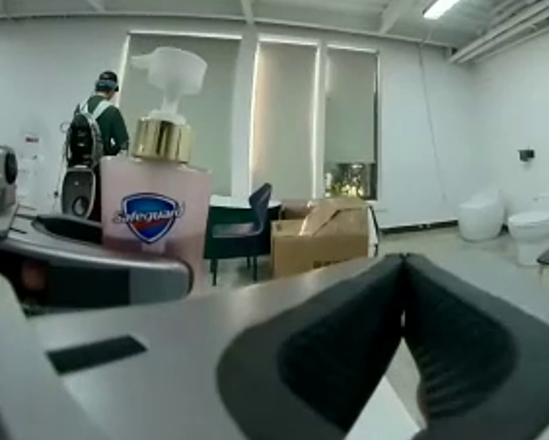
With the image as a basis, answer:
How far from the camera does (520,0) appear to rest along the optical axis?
69.00 inches

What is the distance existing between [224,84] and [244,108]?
42.6 centimetres

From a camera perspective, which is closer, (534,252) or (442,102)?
(534,252)

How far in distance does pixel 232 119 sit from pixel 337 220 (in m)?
2.255

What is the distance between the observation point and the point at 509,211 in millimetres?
3206

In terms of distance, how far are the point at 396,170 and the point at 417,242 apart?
109.9 cm

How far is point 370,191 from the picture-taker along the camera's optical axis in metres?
4.224

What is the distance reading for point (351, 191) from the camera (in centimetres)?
424.7

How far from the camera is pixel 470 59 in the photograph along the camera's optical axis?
3.418m

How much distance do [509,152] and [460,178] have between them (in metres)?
0.951

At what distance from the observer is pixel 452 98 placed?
11.907 feet

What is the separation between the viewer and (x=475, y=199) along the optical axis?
10.649 ft

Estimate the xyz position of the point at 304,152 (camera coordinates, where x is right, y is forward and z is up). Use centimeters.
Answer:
(38.1, 407.0, 89.5)

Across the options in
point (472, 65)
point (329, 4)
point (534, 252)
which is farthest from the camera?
point (472, 65)

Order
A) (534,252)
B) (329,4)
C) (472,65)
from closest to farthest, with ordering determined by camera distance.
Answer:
1. (534,252)
2. (329,4)
3. (472,65)

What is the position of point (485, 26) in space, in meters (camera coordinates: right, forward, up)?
(2.753, 2.704, 2.582)

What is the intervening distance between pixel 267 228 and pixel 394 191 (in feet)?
6.531

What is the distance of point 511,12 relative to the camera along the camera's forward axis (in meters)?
1.977

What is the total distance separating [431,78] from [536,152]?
6.485 feet

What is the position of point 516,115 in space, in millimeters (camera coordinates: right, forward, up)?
(2983, 2700, 1158)

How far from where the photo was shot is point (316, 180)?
13.530 feet

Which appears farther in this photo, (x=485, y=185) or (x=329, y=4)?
(x=485, y=185)
